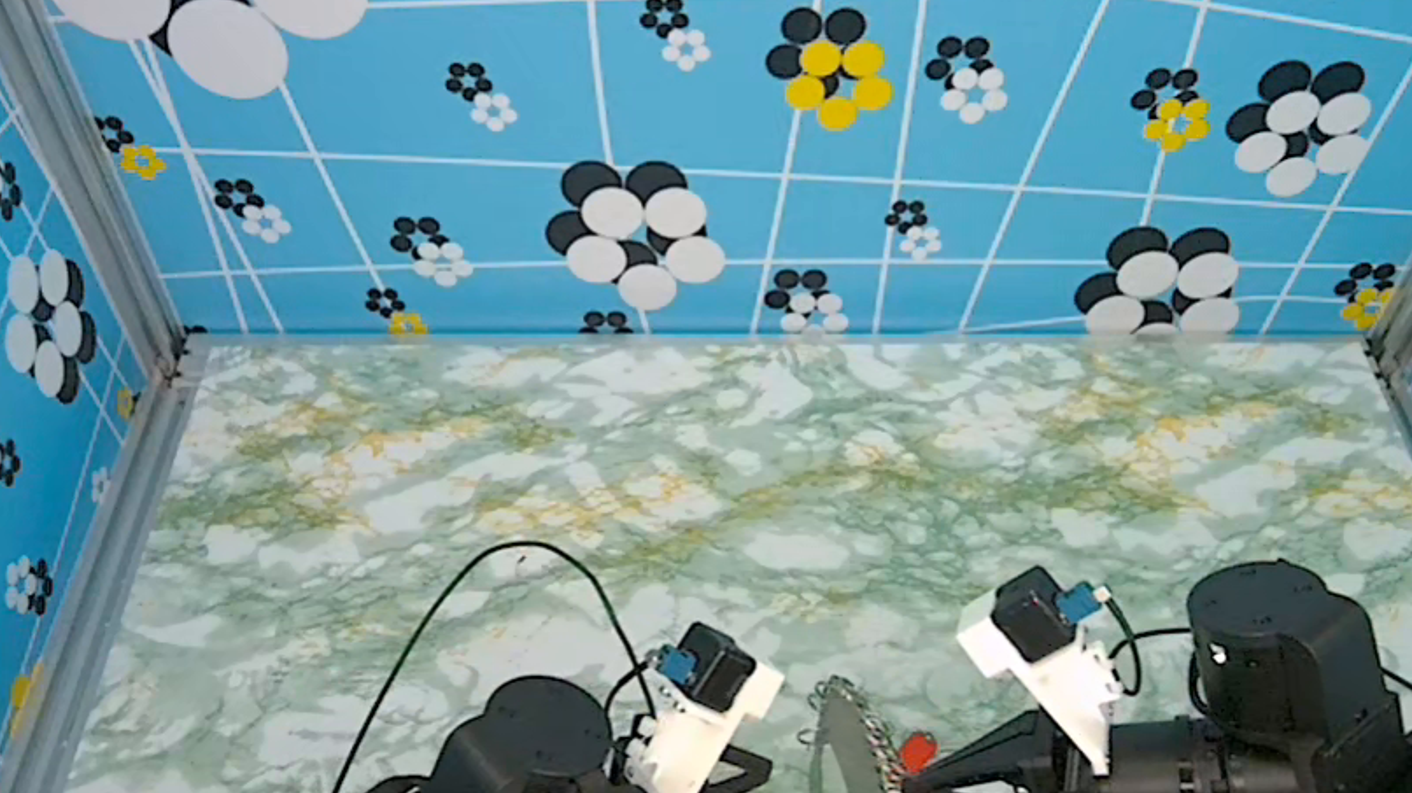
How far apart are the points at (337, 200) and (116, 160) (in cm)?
18.4
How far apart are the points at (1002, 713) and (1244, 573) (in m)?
0.438
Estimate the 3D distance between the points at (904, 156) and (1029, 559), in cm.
36.1
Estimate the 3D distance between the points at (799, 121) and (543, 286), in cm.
29.5
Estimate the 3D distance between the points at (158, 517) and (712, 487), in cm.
47.5
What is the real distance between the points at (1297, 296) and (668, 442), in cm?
61.0
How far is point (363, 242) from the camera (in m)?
1.183
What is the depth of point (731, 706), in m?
0.616
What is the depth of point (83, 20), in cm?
100.1
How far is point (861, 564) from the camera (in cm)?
106.7
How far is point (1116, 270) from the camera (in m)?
1.205
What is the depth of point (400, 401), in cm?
118.3
